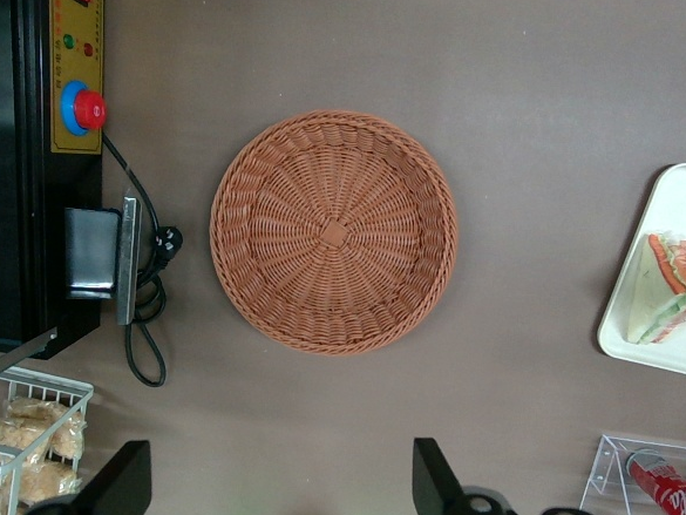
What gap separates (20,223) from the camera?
0.461m

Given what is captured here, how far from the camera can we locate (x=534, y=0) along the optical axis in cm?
53.1

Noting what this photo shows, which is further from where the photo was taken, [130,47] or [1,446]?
[130,47]

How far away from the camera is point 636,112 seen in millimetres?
552

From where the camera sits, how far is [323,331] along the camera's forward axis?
1.906ft

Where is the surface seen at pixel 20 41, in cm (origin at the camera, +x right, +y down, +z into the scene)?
(-30.4, -20.3, 43.4)

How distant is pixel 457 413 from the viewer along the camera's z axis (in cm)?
63.8

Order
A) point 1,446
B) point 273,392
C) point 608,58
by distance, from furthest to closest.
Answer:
1. point 273,392
2. point 608,58
3. point 1,446

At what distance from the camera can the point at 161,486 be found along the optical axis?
672mm

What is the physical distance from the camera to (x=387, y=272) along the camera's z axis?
1.913ft

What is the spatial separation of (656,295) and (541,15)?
14.12 inches

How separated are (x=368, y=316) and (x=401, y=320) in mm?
47

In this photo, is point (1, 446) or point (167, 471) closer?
point (1, 446)

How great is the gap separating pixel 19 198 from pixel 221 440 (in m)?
0.407

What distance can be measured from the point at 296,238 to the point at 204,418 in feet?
0.978

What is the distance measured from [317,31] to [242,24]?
3.53 inches

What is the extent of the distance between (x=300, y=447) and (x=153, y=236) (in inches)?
14.18

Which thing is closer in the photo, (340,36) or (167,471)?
(340,36)

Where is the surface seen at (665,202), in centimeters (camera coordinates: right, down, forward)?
(40.8, -7.0, 56.9)

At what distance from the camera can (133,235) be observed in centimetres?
51.5

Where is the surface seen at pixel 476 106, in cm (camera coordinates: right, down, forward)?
(16.3, -18.4, 55.5)

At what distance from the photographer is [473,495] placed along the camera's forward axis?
0.108 metres

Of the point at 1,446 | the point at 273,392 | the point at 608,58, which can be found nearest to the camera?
the point at 1,446
